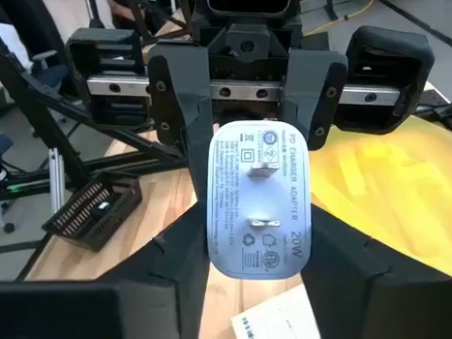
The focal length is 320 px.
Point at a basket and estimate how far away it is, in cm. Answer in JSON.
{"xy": [71, 216], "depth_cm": 56.1}
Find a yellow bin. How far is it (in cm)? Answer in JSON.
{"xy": [436, 195], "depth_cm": 43.0}
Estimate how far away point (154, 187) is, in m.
0.629
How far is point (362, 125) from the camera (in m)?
0.194
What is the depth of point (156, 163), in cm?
65.9
